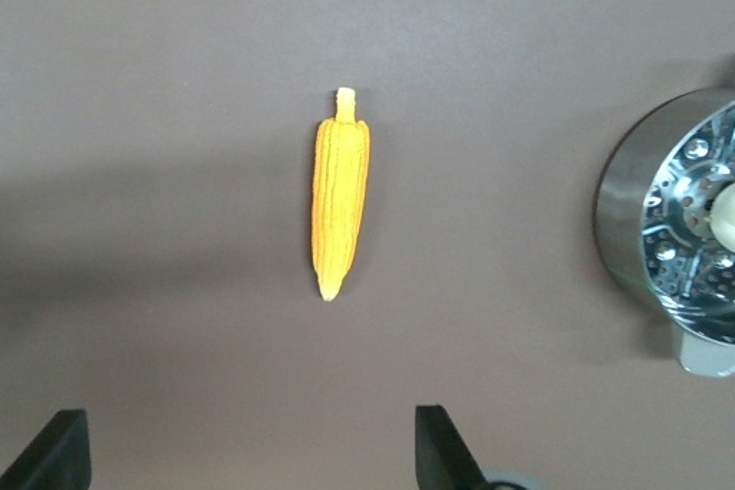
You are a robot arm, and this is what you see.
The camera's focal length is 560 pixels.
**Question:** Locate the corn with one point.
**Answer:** [340, 196]

